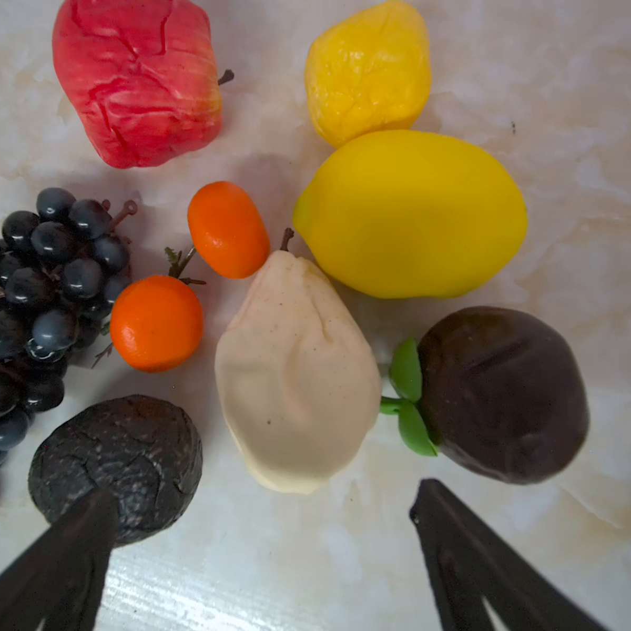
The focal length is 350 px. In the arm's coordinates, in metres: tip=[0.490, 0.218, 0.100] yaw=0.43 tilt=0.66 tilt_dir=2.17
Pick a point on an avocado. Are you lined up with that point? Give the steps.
Avocado: pixel (124, 464)
Going straight down, the gripper lands at: (278, 475)
Gap right in the image ≈ -0.057 m
Gap up in the image ≈ 0.002 m
Image right, in the arm's axes = (cos(yaw), sin(yaw)) = (cos(0.43), sin(0.43)) = (0.909, 0.417)
Image up, in the arm's axes = (-sin(yaw), cos(yaw)) = (-0.417, 0.909)
Move = gap right × image right + gap up × image up = -0.057 × (0.909, 0.417) + 0.002 × (-0.417, 0.909) = (-0.053, -0.022) m
Goal = tip + move = (0.490, 0.218) + (-0.053, -0.022) = (0.437, 0.196) m
Distance to move = √((-0.053)² + (-0.022)²) = 0.057 m
Lined up (within 0.02 m)? 0.057 ≥ 0.02, so no
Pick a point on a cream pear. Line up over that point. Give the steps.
Cream pear: pixel (293, 370)
Going straight down, the gripper lands at: (278, 475)
Gap right in the image ≈ 0.006 m
Gap up in the image ≈ 0.034 m
Image right, in the arm's axes = (cos(yaw), sin(yaw)) = (cos(0.43), sin(0.43)) = (0.909, 0.417)
Image up, in the arm's axes = (-sin(yaw), cos(yaw)) = (-0.417, 0.909)
Move = gap right × image right + gap up × image up = 0.006 × (0.909, 0.417) + 0.034 × (-0.417, 0.909) = (-0.009, 0.033) m
Goal = tip + move = (0.490, 0.218) + (-0.009, 0.033) = (0.481, 0.251) m
Distance to move = √((-0.009)² + 0.033²) = 0.034 m
Lined up to begin with (within 0.02 m)? 0.034 ≥ 0.02, so no
